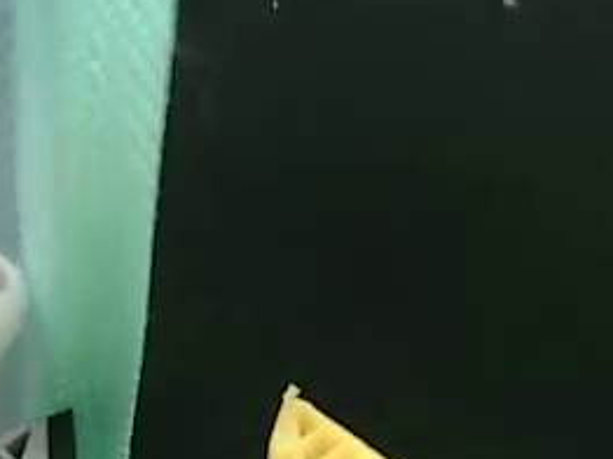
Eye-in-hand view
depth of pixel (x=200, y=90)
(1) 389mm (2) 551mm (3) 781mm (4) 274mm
1
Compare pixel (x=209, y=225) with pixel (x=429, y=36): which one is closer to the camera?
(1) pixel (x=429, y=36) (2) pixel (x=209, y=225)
2
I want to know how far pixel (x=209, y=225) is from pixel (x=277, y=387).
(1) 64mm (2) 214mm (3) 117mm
1
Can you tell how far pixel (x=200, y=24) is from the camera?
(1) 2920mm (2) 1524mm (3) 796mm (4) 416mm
4
